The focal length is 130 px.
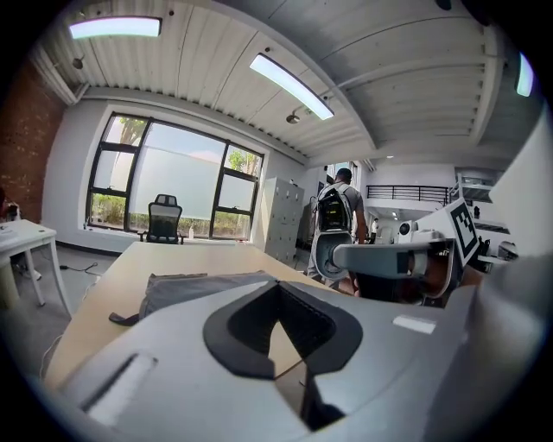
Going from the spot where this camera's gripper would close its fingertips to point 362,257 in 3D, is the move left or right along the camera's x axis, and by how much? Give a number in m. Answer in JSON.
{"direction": "right", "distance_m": 0.074}

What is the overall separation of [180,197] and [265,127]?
226.6 centimetres

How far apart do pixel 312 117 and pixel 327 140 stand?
77.4cm

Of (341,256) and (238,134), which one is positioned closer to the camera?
(341,256)

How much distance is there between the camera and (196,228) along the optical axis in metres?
2.474

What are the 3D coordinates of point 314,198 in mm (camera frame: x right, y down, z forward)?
(1136, -559, 3643)

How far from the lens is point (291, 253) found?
3012 mm

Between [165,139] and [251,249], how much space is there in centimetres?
273.6

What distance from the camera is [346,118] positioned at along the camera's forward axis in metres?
1.729

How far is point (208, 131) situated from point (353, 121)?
9.105ft

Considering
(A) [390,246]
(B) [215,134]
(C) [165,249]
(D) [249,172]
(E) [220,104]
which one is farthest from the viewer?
(D) [249,172]

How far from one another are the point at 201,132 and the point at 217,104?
2.255 feet

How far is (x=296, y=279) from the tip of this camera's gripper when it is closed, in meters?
0.657

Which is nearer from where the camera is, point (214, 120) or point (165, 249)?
point (165, 249)

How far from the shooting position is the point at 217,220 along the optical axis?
271.4 cm

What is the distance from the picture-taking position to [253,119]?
86.84 inches

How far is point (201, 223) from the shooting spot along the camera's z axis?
252.0cm

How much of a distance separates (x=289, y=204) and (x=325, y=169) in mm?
2475

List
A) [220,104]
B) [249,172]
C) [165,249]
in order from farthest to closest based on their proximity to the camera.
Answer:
[249,172] > [220,104] > [165,249]

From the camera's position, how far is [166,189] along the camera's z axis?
6.688 feet

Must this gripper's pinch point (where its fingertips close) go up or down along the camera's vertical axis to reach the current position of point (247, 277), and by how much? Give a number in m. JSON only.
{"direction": "down", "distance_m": 0.244}

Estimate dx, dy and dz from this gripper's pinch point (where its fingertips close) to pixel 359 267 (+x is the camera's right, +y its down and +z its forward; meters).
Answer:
(0.072, -0.007, -0.004)

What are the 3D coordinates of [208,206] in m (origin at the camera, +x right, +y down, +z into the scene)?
(-1.381, -0.244, 2.561)

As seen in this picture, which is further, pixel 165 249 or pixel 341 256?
pixel 165 249

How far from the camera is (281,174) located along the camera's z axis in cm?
314.3

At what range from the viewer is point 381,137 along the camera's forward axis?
1849 mm

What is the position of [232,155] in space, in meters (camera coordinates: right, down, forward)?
(-0.957, -1.410, 2.694)
